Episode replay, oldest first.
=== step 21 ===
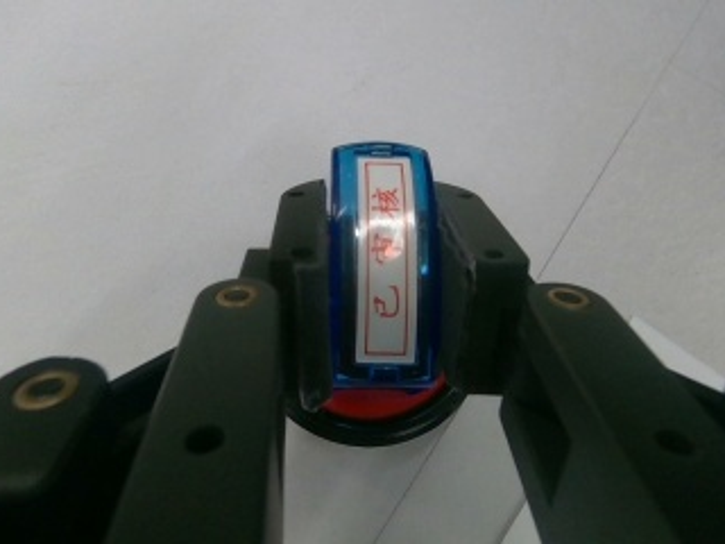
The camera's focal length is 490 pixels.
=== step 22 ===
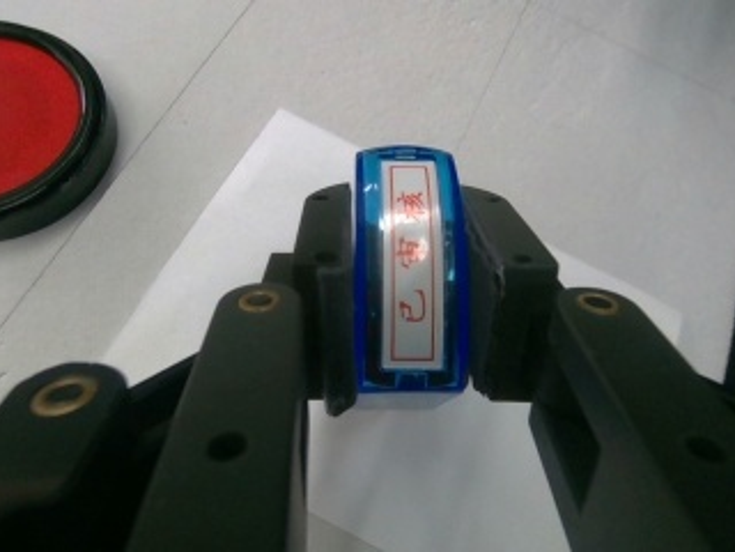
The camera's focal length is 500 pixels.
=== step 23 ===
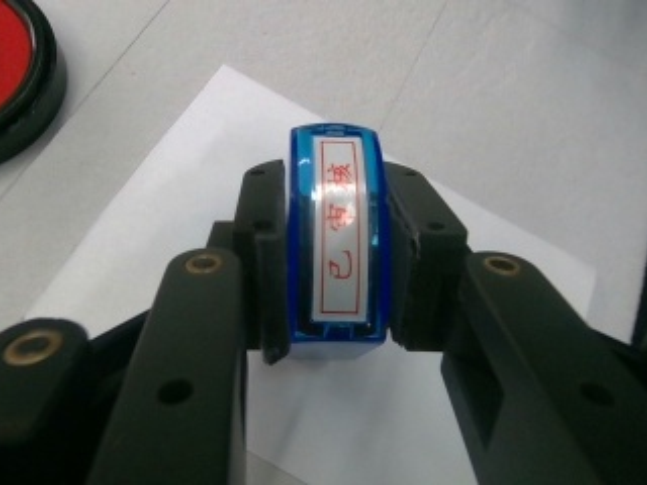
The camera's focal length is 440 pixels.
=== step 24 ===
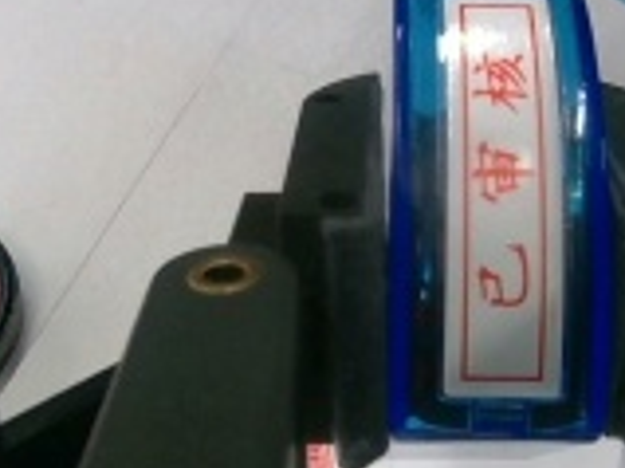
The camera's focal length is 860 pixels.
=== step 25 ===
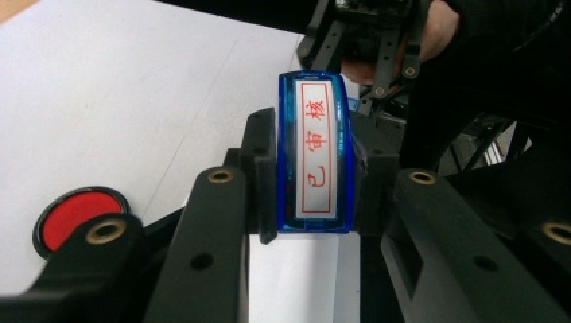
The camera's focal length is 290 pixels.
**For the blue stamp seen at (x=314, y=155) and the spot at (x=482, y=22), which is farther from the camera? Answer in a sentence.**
As for the blue stamp seen at (x=314, y=155) and the spot at (x=482, y=22), the farther away is the spot at (x=482, y=22).

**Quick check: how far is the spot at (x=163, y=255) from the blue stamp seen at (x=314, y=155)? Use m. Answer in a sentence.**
As the crow flies, the spot at (x=163, y=255) to the blue stamp seen at (x=314, y=155) is 0.054 metres.

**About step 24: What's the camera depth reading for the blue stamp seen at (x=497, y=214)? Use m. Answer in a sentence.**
Measured from the camera, the blue stamp seen at (x=497, y=214) is 0.095 metres away.

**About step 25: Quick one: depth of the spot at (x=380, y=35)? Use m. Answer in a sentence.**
The distance between the camera and the spot at (x=380, y=35) comes out to 0.199 metres.

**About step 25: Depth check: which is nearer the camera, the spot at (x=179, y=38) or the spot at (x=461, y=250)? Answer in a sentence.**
Between the spot at (x=179, y=38) and the spot at (x=461, y=250), the one more in the foreground is the spot at (x=461, y=250).

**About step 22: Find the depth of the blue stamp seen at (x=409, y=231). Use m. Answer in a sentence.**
The z-distance from the camera to the blue stamp seen at (x=409, y=231) is 0.097 metres.

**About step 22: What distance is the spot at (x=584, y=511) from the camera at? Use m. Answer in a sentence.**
From where the picture was taken, the spot at (x=584, y=511) is about 0.068 metres away.

